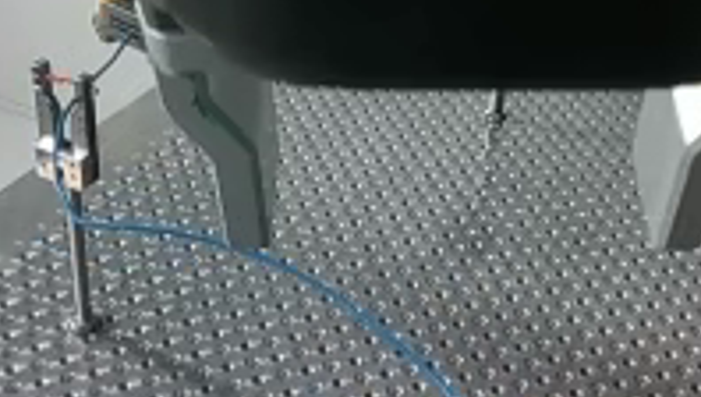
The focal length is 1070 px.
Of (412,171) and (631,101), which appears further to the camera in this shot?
(631,101)

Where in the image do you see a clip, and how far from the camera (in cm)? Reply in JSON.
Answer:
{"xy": [61, 140], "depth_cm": 56.2}

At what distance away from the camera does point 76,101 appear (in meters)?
0.54

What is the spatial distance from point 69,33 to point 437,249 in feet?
4.53

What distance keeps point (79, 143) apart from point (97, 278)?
14.2 centimetres

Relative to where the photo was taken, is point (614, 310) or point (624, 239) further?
point (624, 239)

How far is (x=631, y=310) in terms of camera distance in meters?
0.67

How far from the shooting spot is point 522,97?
887mm

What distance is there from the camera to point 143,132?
811mm

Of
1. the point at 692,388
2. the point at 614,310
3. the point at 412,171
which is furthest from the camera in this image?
the point at 412,171

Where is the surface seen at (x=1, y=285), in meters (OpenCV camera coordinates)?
(-0.210, 0.052, 0.658)

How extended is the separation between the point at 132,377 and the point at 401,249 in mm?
199

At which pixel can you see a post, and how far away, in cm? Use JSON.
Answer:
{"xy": [76, 267], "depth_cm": 60.6}

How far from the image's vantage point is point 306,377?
60.9 centimetres

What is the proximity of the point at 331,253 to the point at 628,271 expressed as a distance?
0.642ft

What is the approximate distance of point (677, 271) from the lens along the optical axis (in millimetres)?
706

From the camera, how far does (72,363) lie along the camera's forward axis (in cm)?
60.9

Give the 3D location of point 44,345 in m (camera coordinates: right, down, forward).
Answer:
(-0.173, 0.083, 0.619)

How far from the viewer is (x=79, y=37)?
6.317 feet
